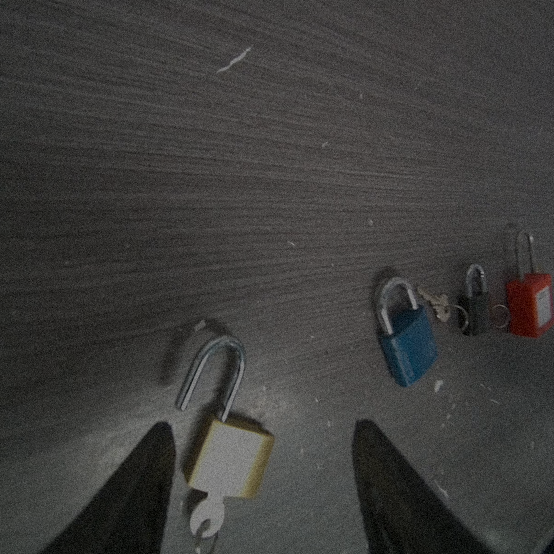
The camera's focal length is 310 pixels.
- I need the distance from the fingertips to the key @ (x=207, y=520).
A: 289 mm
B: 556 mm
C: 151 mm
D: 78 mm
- D
